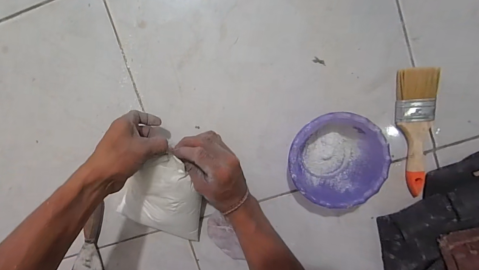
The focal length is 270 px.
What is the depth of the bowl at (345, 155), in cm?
38.6
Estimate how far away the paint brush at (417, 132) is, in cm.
39.1
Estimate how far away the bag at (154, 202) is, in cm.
39.4
